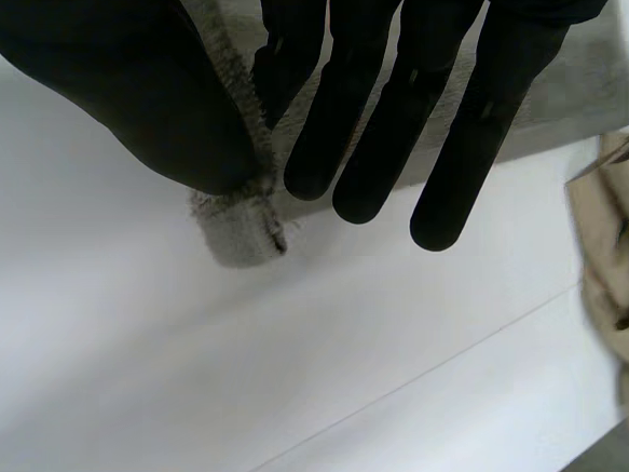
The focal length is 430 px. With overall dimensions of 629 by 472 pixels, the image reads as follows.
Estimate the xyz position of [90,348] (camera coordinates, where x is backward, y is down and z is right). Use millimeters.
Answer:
(-193, 52, -104)

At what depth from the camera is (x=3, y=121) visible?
0.576 feet

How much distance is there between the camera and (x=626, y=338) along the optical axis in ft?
0.952

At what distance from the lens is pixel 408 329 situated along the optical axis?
25.8 centimetres

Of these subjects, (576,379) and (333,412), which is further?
(576,379)

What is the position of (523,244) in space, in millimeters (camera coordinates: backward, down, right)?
(-278, 6, 136)

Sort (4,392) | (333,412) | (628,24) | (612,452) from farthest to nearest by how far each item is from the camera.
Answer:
(612,452) > (628,24) > (333,412) > (4,392)

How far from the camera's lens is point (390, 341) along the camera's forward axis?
0.254m

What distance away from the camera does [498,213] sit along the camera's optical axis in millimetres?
268

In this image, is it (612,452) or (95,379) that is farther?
(612,452)

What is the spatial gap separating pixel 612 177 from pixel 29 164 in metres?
0.325

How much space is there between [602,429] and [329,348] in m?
0.245

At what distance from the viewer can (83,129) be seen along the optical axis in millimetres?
188

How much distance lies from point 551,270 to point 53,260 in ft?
0.970

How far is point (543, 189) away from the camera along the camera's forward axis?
0.911 feet

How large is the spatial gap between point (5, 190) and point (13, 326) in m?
0.059

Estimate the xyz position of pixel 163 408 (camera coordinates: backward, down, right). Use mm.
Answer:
(-206, 85, -74)

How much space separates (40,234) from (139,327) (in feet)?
0.200

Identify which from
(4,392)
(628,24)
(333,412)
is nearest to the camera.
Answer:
(4,392)

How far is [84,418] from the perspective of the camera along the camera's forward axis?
19.3 centimetres

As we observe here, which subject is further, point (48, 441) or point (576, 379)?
point (576, 379)

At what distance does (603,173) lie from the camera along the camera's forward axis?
0.283m

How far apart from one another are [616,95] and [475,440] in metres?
0.256
